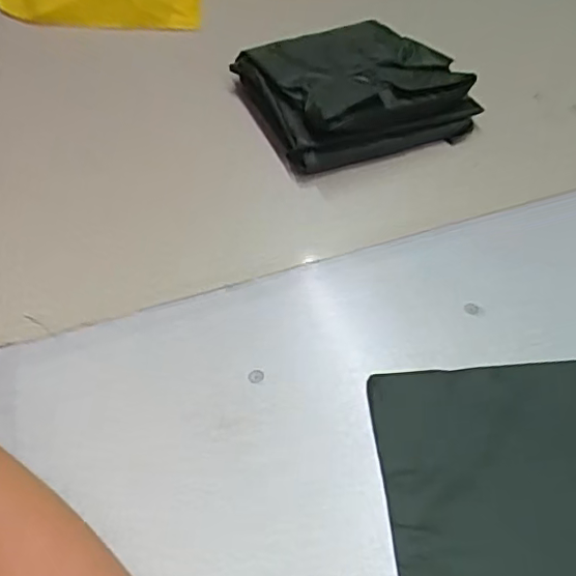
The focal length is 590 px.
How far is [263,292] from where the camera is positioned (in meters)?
0.610

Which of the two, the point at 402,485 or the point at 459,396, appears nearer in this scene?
the point at 402,485

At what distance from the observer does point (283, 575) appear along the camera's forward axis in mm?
415

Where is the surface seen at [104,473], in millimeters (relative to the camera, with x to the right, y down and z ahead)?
(-148, 150, 474)

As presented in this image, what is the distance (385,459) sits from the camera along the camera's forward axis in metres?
0.468

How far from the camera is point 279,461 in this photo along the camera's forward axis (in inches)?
18.73

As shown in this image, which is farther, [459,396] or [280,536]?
[459,396]

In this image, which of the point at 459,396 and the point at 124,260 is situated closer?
the point at 459,396

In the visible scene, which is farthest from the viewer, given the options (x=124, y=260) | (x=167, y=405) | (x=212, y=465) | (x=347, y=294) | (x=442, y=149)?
(x=124, y=260)

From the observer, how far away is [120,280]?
170.9cm

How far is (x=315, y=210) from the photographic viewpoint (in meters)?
1.144

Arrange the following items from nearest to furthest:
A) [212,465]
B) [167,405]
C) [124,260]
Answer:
[212,465] < [167,405] < [124,260]

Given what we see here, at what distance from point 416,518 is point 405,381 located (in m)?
0.124

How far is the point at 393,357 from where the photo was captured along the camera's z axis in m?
0.535

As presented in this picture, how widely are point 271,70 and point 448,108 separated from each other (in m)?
0.244

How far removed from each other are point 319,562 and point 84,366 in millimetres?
285

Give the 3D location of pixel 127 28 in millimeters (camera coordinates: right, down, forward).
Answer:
(-290, -471, 1066)

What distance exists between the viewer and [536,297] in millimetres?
577

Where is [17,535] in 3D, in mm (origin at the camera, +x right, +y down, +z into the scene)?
(-117, 107, 253)

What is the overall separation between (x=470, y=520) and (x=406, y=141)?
0.497 m

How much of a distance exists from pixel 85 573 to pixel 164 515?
0.645 feet

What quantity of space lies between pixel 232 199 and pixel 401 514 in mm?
908

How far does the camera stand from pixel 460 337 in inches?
21.74
